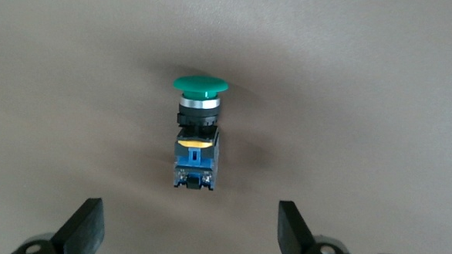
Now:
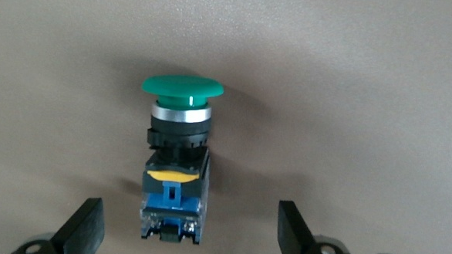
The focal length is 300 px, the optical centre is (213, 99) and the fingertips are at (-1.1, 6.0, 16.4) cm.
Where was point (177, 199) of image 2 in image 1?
[198, 160]
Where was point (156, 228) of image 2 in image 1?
[183, 181]
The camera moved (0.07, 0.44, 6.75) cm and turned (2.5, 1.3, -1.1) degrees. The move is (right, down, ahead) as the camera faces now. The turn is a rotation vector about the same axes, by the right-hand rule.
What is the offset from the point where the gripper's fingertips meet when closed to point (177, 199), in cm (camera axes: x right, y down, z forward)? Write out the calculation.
In image 1: (198, 160)
Lens distortion: small
With the camera's turn undone = (198, 160) rotated by (-2.5, -1.3, 1.1) degrees = (190, 173)
Disparity in y = 173 - 199 = -26 px
Pixels from centre = 173 - 99 = 74 px
Depth = (focal length * move down - pixels from centre * move ahead) / disparity = (300 * 0.44 - 74 * 6.75) / (-26) = (132 - 499.5) / (-26) = -367.5 / (-26) = 14.1 cm
Right of the camera = (x - centre x) * depth / focal length = (177 - 213) * 14.1 / 300 = -1.7 cm
Down from the camera = (y - centre y) * depth / focal length = (199 - 99) * 14.1 / 300 = 4.7 cm
Offset = (right, down, depth) - fingertips = (-1.7, 4.7, 14.1) - (-1.1, 6.0, 16.4) = (-0.6, -1.3, -2.3) cm
Between the fingers? maybe
